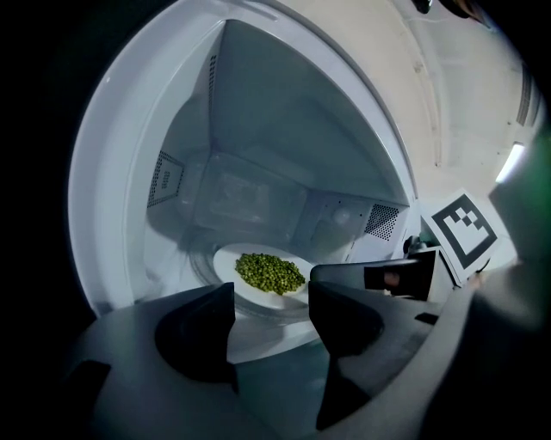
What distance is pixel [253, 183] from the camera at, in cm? Roughly 30.9 cm.
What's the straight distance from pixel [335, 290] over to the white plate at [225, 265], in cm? Roughly 12.3 cm.
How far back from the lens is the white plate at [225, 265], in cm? Roughly 14.5 cm.
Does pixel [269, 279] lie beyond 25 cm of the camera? No.
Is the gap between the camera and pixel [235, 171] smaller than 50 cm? Yes.
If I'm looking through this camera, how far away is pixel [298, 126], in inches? Roughly 4.2 in.
